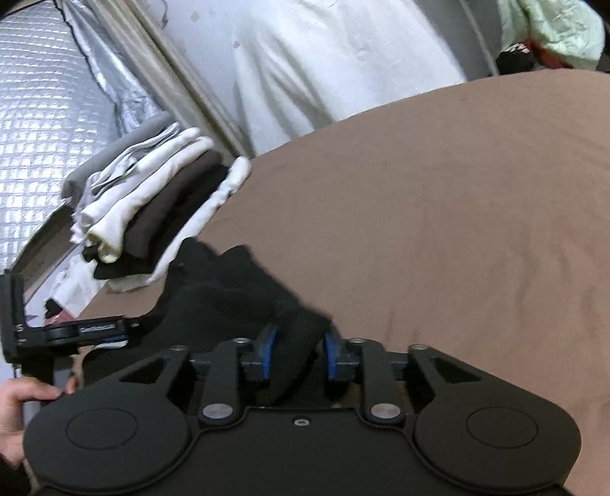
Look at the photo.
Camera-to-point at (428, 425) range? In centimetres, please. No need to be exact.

5

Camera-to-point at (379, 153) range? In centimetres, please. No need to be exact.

37

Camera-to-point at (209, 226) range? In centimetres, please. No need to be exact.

52

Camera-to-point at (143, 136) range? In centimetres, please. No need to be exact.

45

